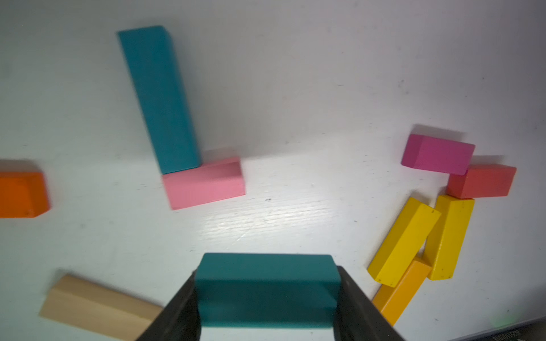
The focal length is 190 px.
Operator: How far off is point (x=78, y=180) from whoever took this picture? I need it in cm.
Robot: 14.9 centimetres
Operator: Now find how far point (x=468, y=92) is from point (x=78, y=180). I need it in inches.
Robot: 13.5 inches
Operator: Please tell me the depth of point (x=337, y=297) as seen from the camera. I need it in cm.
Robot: 8.1 centimetres
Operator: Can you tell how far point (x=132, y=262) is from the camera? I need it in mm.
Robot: 172 millimetres
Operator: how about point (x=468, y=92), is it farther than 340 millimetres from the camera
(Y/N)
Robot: N
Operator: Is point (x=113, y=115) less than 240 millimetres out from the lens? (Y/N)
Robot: Y
